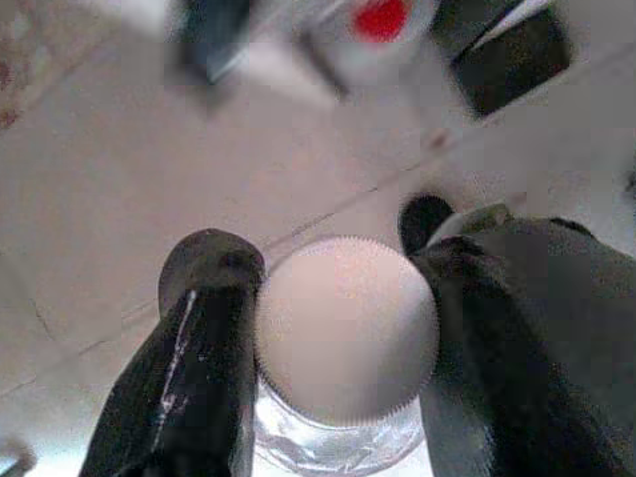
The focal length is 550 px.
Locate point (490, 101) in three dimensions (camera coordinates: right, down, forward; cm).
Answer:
(18.2, -14.5, 58.4)

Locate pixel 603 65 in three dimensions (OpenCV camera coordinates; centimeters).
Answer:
(29.6, -17.9, 57.3)

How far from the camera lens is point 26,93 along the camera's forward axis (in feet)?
2.178

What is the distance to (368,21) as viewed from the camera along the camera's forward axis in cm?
39.0

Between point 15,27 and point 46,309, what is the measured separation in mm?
369

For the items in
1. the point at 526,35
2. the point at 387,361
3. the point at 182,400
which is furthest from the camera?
the point at 526,35

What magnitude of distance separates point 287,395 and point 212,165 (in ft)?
1.938

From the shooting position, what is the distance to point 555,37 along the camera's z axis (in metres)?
0.563

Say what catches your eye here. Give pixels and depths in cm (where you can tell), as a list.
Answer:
- white-capped jar [346,335]: 8.1 cm
- floor [67,209]

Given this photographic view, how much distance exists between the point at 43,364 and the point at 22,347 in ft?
0.131

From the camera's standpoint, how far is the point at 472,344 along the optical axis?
7.1 centimetres

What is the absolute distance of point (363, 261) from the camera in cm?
8.6

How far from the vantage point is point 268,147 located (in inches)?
24.93

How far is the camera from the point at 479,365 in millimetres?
68

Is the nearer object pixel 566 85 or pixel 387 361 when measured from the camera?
pixel 387 361

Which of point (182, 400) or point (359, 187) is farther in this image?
point (359, 187)

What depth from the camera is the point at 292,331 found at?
0.082 meters

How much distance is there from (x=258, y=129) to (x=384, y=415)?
1.893 ft
